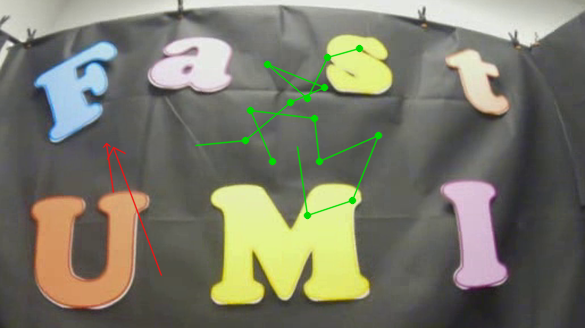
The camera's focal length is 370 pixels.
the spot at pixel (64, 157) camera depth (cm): 82.5
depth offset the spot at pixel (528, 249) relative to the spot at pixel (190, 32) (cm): -24.1
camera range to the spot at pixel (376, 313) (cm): 68.4
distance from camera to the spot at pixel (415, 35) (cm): 112.1
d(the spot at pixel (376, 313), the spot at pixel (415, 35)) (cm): 98.5
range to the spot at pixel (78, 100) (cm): 89.2
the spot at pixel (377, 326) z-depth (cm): 66.8
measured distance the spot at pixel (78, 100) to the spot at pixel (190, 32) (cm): 38.6
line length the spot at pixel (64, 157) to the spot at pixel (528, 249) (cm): 120.4
